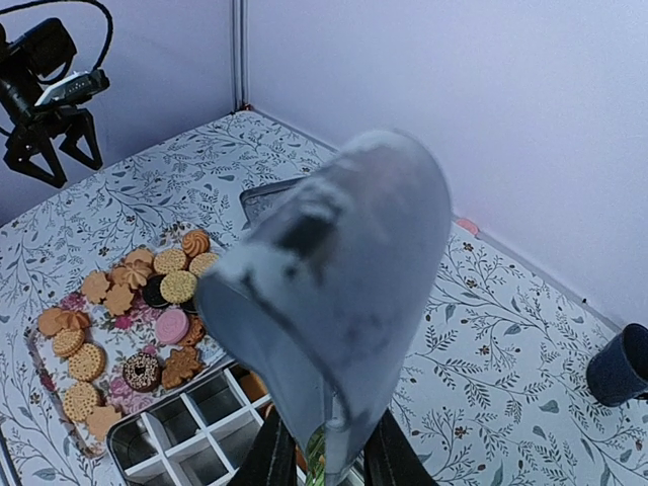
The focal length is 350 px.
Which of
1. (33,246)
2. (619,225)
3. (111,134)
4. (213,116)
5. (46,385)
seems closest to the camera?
(46,385)

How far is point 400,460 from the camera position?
0.200 ft

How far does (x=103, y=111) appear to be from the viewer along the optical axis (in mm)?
581

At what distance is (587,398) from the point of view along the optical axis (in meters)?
0.33

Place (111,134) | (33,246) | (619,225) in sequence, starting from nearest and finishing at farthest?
(619,225)
(33,246)
(111,134)

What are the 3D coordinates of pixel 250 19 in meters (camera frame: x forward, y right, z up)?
(0.672, -0.173, 0.511)

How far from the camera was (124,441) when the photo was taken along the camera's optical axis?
0.25 m

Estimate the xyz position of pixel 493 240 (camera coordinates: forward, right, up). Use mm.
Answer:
(538, 285, 1)

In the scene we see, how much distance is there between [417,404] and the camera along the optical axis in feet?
1.09

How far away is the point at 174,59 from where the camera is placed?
637 millimetres

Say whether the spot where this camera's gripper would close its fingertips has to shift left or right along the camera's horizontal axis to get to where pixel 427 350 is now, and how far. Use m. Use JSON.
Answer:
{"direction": "right", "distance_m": 0.119}

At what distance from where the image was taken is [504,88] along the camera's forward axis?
0.41 metres

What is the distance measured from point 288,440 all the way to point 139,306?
385 mm

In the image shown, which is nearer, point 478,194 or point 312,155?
point 478,194

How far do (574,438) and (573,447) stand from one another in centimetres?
1.1

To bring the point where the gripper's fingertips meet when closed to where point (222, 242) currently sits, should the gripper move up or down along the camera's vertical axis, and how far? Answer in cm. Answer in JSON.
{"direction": "up", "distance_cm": 5.0}

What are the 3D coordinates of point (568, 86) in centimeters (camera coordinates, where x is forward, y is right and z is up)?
(34.5, 32.1, 20.4)

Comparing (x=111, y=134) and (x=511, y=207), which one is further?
(x=111, y=134)

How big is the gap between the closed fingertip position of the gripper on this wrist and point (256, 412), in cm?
21.3

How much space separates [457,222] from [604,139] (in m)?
0.28

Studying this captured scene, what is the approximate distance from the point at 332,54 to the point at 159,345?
56.3 centimetres

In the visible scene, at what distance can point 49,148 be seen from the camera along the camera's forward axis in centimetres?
29.0

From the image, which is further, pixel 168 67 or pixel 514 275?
pixel 168 67

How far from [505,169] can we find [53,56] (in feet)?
2.18

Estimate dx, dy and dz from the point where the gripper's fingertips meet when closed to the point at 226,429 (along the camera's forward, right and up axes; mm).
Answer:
(176, -90, -116)

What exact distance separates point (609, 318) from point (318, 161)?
59.8 cm

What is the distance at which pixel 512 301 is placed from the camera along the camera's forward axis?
441 millimetres
